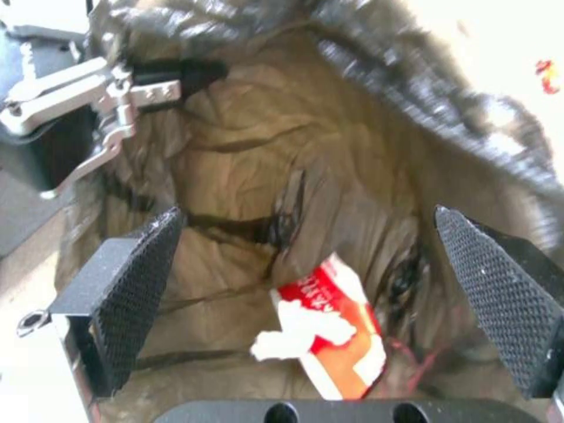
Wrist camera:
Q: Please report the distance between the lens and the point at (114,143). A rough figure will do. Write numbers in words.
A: One hundred ninety-four millimetres.
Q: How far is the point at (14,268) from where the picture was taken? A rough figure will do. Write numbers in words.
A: Seven hundred forty-eight millimetres.
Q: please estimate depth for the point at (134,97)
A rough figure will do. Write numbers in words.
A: One hundred ninety-two millimetres.
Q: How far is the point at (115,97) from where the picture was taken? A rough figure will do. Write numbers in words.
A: One hundred eighty-three millimetres.
